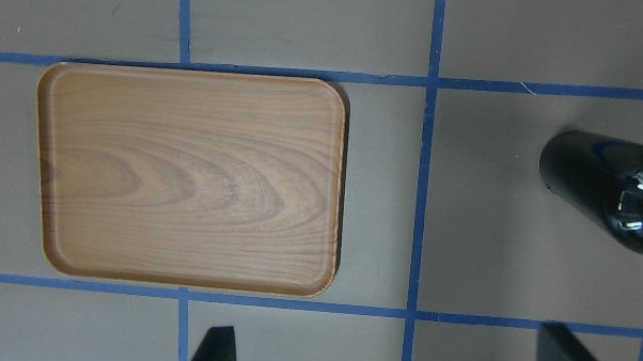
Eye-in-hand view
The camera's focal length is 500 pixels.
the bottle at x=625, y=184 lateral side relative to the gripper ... right
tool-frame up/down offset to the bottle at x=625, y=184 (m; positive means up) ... +0.02
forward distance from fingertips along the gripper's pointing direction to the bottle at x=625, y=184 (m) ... 0.17
